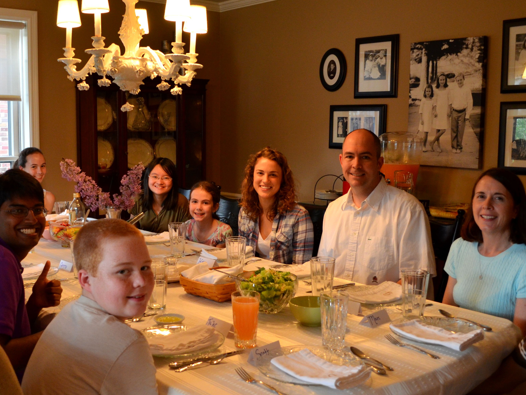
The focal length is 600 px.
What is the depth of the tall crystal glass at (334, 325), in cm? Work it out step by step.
Edge pixels: (332, 289), (332, 352)
True size ~ 16.7 cm
Size in pixels = 352 - 289 = 63 px
Depth = focal length * true size / size in pixels = 600 * 16.7 / 63 = 159.0 cm
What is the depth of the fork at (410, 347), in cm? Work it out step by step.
Edge pixels: (384, 335), (437, 358)
True size ~ 16.5 cm
Size in pixels = sqrt((437 - 384)**2 + (358 - 335)**2) = 58 px
Depth = focal length * true size / size in pixels = 600 * 16.5 / 58 = 170.7 cm
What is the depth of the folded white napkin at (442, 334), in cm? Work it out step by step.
Edge pixels: (389, 325), (480, 340)
True size ~ 26.1 cm
Size in pixels = sqrt((480 - 389)**2 + (340 - 325)**2) = 92 px
Depth = focal length * true size / size in pixels = 600 * 26.1 / 92 = 170.2 cm
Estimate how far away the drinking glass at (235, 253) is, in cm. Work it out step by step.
Edge pixels: (233, 236), (233, 266)
True size ~ 12.0 cm
Size in pixels = 266 - 236 = 30 px
Depth = focal length * true size / size in pixels = 600 * 12.0 / 30 = 240.0 cm
